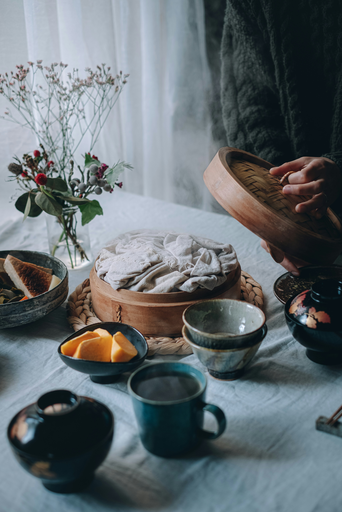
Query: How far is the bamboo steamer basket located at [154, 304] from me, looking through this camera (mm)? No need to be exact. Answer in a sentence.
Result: Seen from the camera, the bamboo steamer basket located at [154, 304] lies at a depth of 769 mm.
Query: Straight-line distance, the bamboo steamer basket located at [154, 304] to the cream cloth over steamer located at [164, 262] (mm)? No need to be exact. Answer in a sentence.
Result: The distance from the bamboo steamer basket located at [154, 304] to the cream cloth over steamer located at [164, 262] is 71 mm.
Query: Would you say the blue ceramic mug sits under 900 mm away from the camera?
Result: Yes
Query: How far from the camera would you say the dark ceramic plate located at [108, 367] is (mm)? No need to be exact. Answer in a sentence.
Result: The camera sees the dark ceramic plate located at [108, 367] at a depth of 659 mm.
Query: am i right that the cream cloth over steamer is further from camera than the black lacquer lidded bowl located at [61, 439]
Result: Yes
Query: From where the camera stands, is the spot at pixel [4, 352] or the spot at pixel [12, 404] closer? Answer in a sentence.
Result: Comparing the spot at pixel [4, 352] and the spot at pixel [12, 404], the smaller distance from the camera belongs to the spot at pixel [12, 404].
